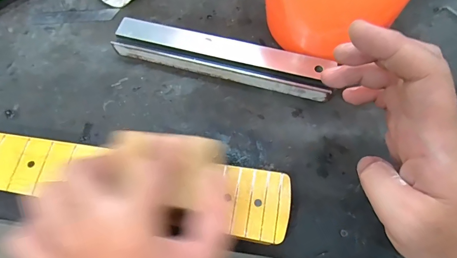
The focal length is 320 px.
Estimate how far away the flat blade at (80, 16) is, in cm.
37.7
